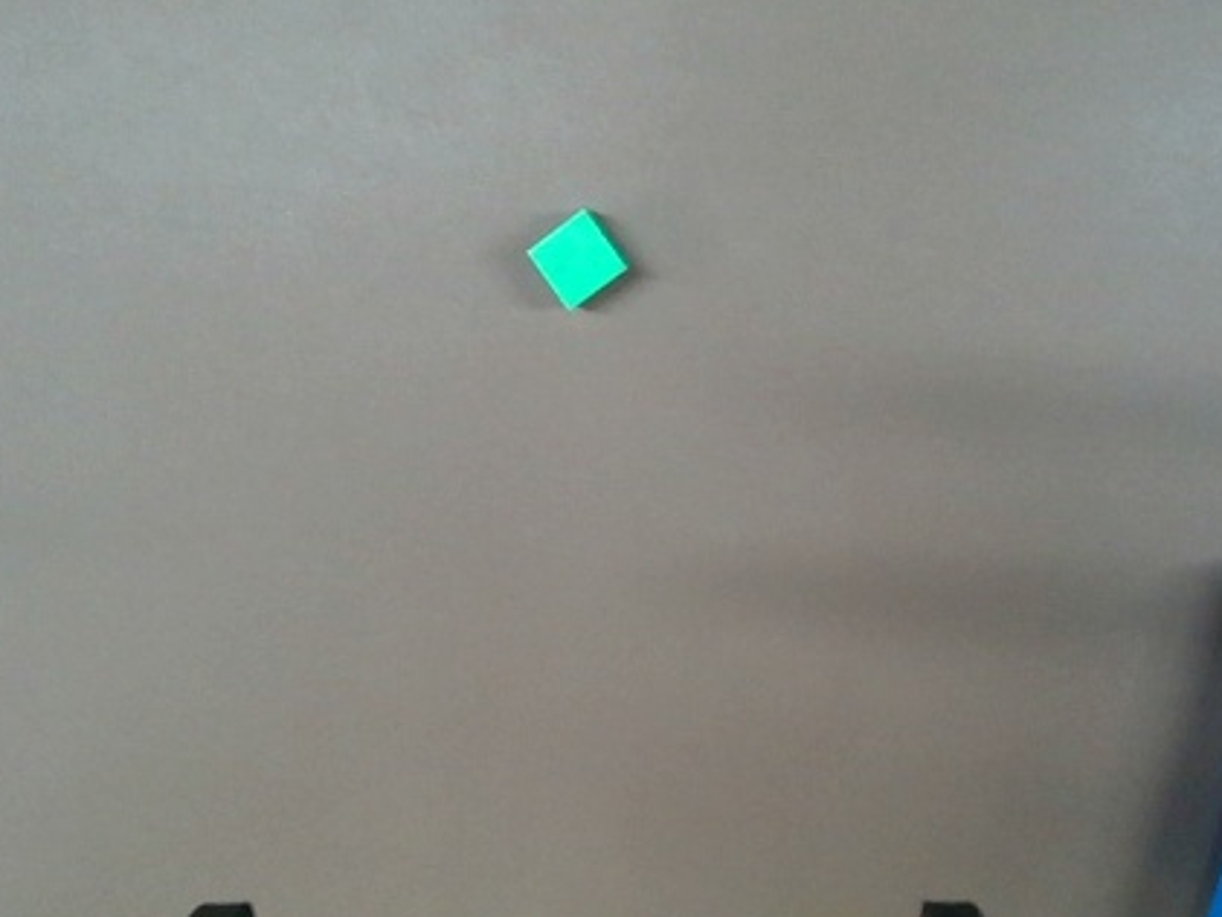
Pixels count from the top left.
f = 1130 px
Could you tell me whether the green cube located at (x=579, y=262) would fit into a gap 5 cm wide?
yes
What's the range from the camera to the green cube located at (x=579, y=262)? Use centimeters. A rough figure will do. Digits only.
55
